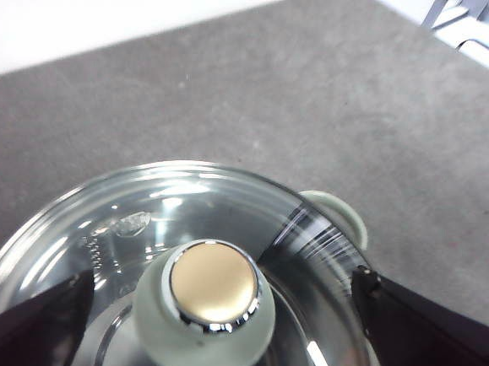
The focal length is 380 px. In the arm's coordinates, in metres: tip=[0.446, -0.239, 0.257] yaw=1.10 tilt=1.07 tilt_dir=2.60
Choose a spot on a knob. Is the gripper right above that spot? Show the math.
Knob: at (206, 315)
Where the gripper would land: (210, 336)
Gap right in the image ≈ -0.003 m
Gap up in the image ≈ 0.008 m
Image right, in the arm's axes = (cos(yaw), sin(yaw)) = (cos(1.10), sin(1.10)) = (0.454, 0.891)
Image up, in the arm's axes = (-sin(yaw), cos(yaw)) = (-0.891, 0.454)
Move = gap right * image right + gap up * image up = -0.003 * (0.454, 0.891) + 0.008 * (-0.891, 0.454) = (-0.008, 0.001) m
New position = tip + move = (0.446, -0.239) + (-0.008, 0.001) = (0.438, -0.238) m
Distance to move = sqrt((-0.008)^2 + 0.001^2) = 0.008 m
Lined up (within 0.02 m)? 0.008 < 0.02, so yes
